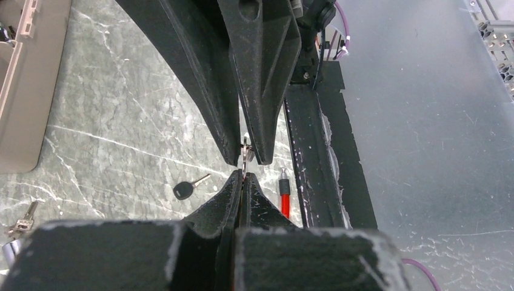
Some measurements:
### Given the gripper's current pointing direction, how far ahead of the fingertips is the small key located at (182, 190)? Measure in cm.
Roughly 12.4 centimetres ahead of the tips.

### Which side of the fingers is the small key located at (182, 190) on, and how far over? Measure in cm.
My estimate is 11.1 centimetres to the left.

